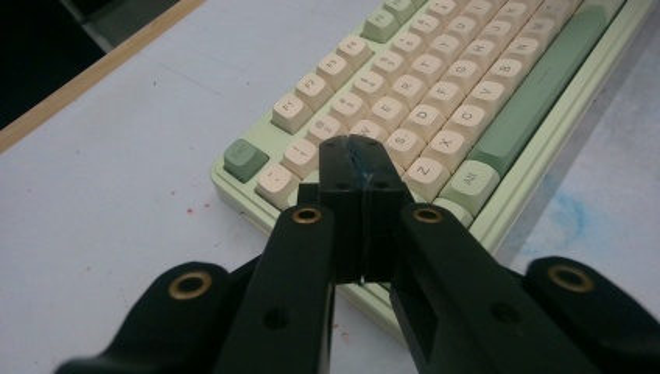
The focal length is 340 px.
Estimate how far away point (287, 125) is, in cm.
18.7
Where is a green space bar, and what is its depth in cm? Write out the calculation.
Location: (500, 144)
Edges: (526, 79), (556, 99)
Size in the image = sqrt((556 - 526)**2 + (99 - 79)**2) = 36 px
Real size ~ 1.7 cm
Depth = focal length * real size / size in the image = 340 * 1.7 / 36 = 16.1 cm
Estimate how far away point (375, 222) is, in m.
0.086
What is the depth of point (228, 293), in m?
0.062
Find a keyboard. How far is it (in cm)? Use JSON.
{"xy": [461, 80], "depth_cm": 17.7}
